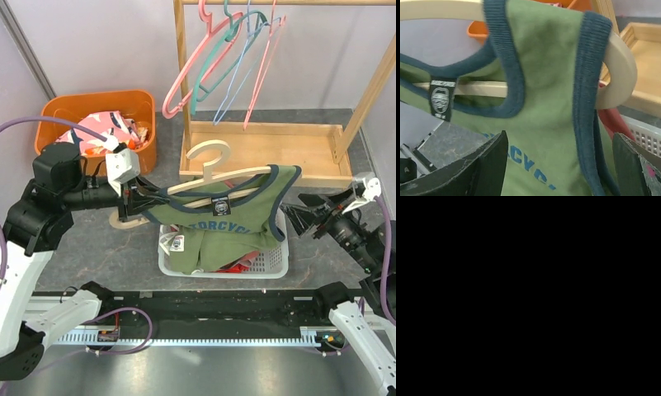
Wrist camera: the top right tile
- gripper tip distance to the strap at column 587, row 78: 0.039 m
